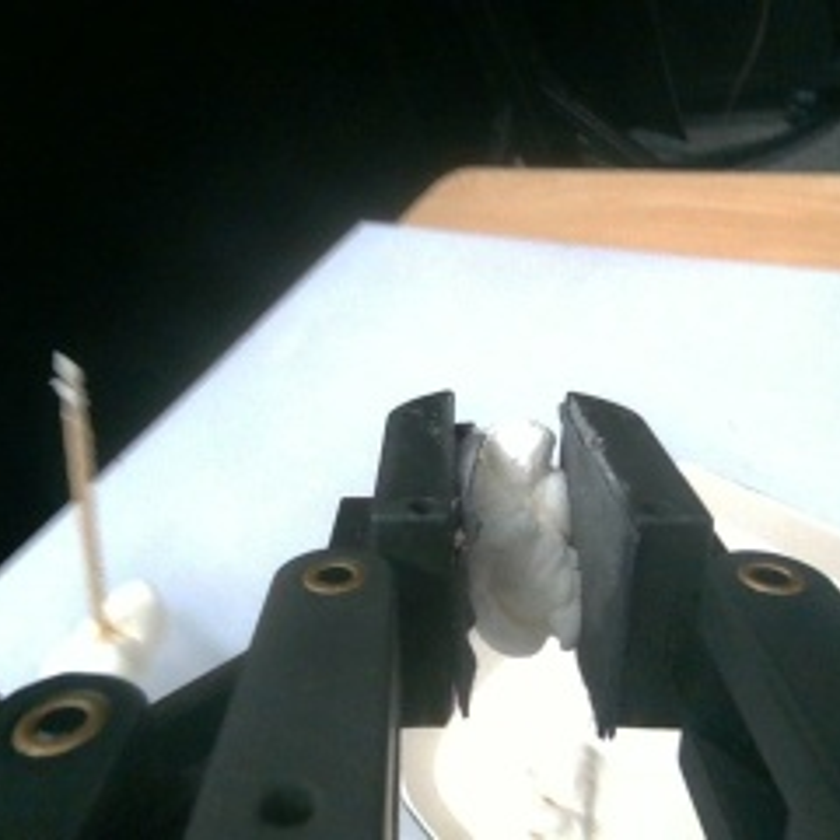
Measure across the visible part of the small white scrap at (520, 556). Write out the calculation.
True span ≈ 3.0 cm
Edge pixels: (502, 425), (534, 653)
Apparent span = √((534 - 502)² + (653 - 425)²) = 230 px
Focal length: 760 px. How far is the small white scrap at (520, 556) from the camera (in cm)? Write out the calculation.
Depth = focal length · true span / apparent span = 760 · 3.0 / 230 = 9.9 cm
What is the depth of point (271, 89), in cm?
120.9
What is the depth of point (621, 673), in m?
0.078
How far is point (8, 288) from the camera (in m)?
0.966
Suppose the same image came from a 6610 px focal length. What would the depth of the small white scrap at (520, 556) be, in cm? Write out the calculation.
Depth = focal length · true span / apparent span = 6610 · 3.0 / 230 = 86.2 cm
